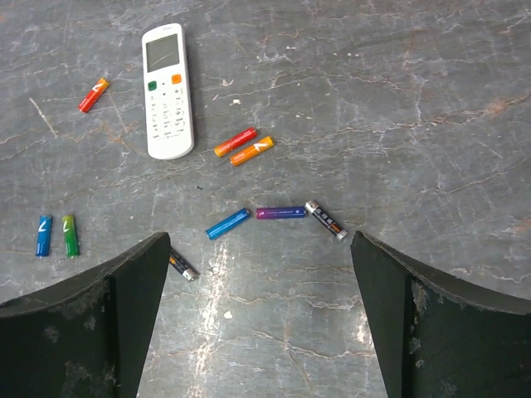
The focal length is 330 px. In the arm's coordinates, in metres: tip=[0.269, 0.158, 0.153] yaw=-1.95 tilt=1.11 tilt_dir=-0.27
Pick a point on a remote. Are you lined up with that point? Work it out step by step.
Remote: pixel (167, 89)
Spot straight below the gripper: (295, 253)
Offset right in the image ~ -0.117 m
Offset up in the image ~ 0.159 m
Image right, in the arm's axes = (cos(yaw), sin(yaw)) = (cos(-1.95), sin(-1.95)) = (-0.370, -0.929)
Image up, in the arm's axes = (-sin(yaw), cos(yaw)) = (0.929, -0.370)
Move = offset right * image right + offset up * image up = -0.117 * (-0.370, -0.929) + 0.159 * (0.929, -0.370) = (0.191, 0.050) m
Goal = tip + move = (0.269, 0.158) + (0.191, 0.050) = (0.460, 0.208) m
Length of the move = sqrt(0.191**2 + 0.050**2) = 0.197 m
Lined up (within 0.02 m)? 0.197 >= 0.02, so no
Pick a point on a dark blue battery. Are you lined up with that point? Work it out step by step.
Dark blue battery: pixel (241, 215)
Spot straight below the gripper: (295, 253)
Offset right in the image ~ -0.046 m
Offset up in the image ~ 0.034 m
Image right, in the arm's axes = (cos(yaw), sin(yaw)) = (cos(-1.95), sin(-1.95)) = (-0.370, -0.929)
Image up, in the arm's axes = (-sin(yaw), cos(yaw)) = (0.929, -0.370)
Move = offset right * image right + offset up * image up = -0.046 * (-0.370, -0.929) + 0.034 * (0.929, -0.370) = (0.049, 0.030) m
Goal = tip + move = (0.269, 0.158) + (0.049, 0.030) = (0.318, 0.188) m
Length of the move = sqrt(0.049**2 + 0.030**2) = 0.057 m
Lined up (within 0.02 m)? 0.057 >= 0.02, so no
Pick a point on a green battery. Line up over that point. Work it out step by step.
Green battery: pixel (69, 225)
Spot straight below the gripper: (295, 253)
Offset right in the image ~ -0.227 m
Offset up in the image ~ 0.031 m
Image right, in the arm's axes = (cos(yaw), sin(yaw)) = (cos(-1.95), sin(-1.95)) = (-0.370, -0.929)
Image up, in the arm's axes = (-sin(yaw), cos(yaw)) = (0.929, -0.370)
Move = offset right * image right + offset up * image up = -0.227 * (-0.370, -0.929) + 0.031 * (0.929, -0.370) = (0.113, 0.199) m
Goal = tip + move = (0.269, 0.158) + (0.113, 0.199) = (0.382, 0.357) m
Length of the move = sqrt(0.113**2 + 0.199**2) = 0.229 m
Already lined up (within 0.02 m)? 0.229 >= 0.02, so no
